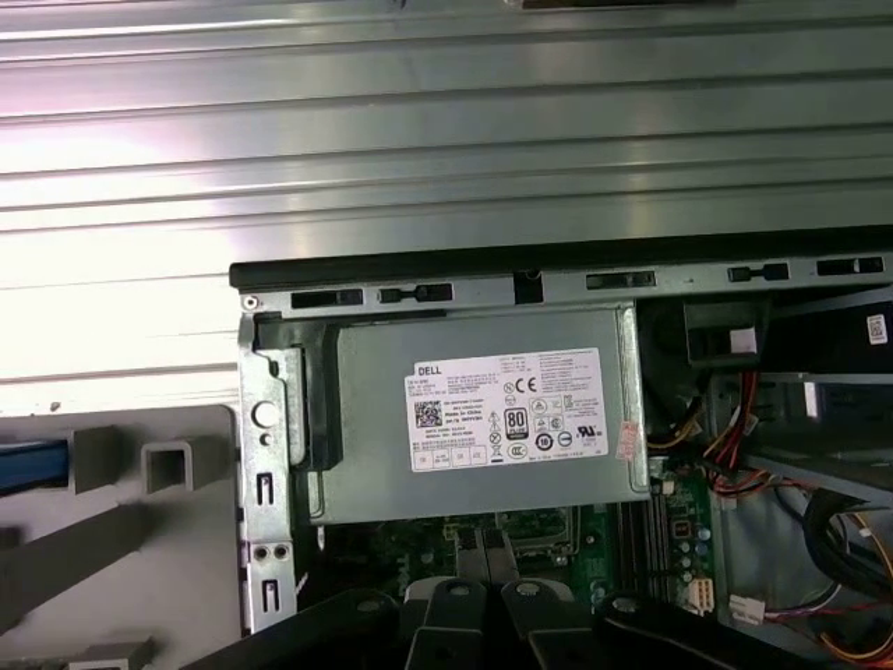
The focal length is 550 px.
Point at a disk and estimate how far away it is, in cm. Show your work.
Location: (28, 465)
Edges: (30, 443), (37, 487)
Size in pixels = √((37 − 30)² + (487 − 443)²) = 45 px
Actual size ≈ 2.5 cm
Distance = focal length × actual size ÷ size in pixels = 550 × 2.5 ÷ 45 = 30.6 cm
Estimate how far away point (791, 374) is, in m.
0.294
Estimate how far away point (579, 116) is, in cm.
38.5
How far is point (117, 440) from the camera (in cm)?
36.0
